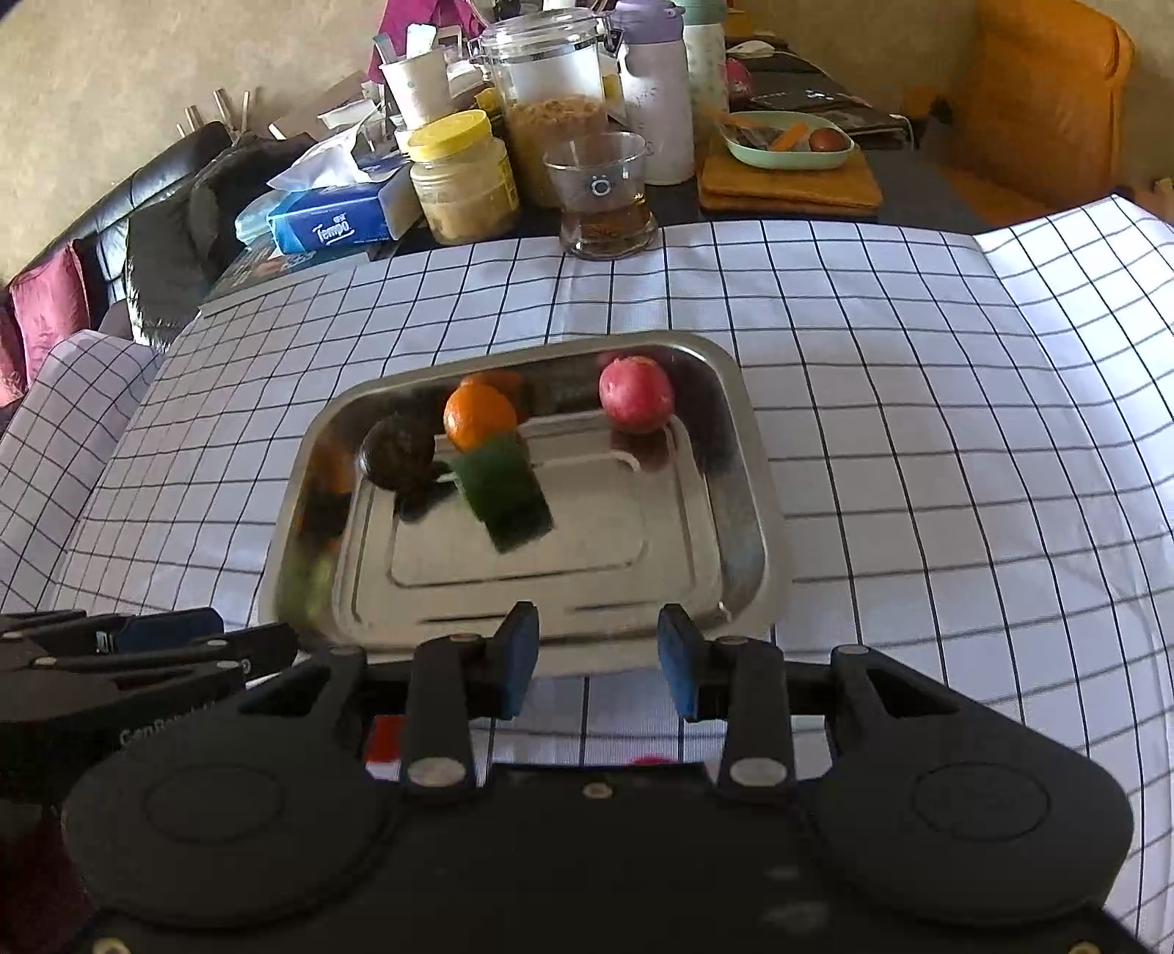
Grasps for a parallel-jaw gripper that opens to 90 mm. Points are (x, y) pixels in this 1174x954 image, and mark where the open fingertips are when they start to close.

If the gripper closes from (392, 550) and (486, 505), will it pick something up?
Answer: No

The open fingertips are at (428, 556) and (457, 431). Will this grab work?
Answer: No

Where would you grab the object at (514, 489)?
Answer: [[451, 487], [550, 492]]

